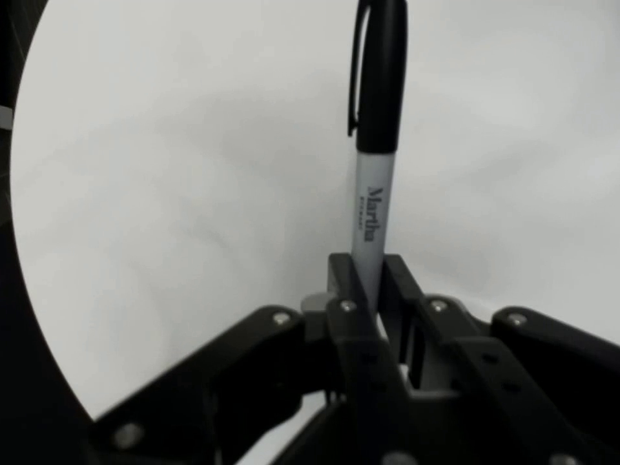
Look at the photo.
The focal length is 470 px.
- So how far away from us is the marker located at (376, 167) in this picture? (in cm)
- 14.7 cm.
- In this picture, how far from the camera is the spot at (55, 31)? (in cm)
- 37.8 cm.
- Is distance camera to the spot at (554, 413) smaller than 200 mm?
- Yes.
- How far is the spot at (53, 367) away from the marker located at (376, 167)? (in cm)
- 70.5 cm.
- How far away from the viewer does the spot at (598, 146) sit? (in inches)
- 12.9 in.
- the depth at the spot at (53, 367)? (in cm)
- 68.2 cm.
